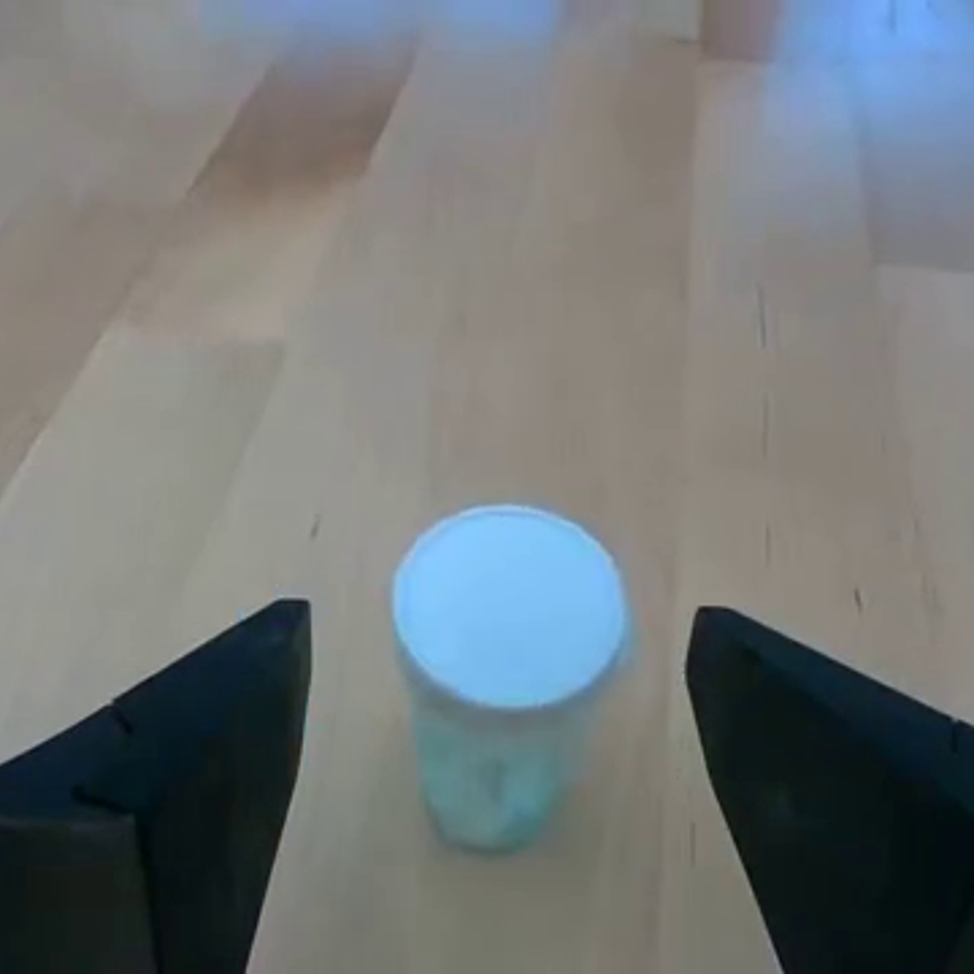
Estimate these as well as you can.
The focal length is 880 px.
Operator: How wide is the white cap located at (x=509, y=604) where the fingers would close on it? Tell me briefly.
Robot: Side to side, the width of the white cap located at (x=509, y=604) is about 2.6 cm.
